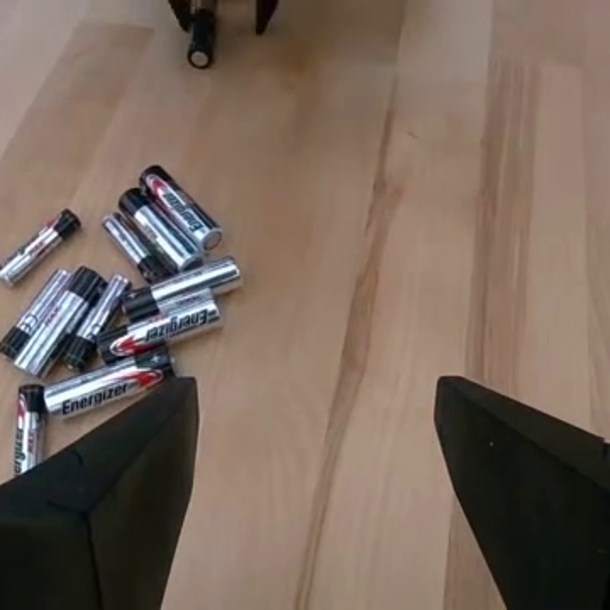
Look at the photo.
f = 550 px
The straight-line distance between the gripper tips and the small battery at pixel (117, 382) is twelve centimetres.
In gripper coordinates, the offset from the fingertips to the silver-and-black battery at pixel (173, 244) is five centimetres to the left, zero centimetres up and fourteen centimetres forward.
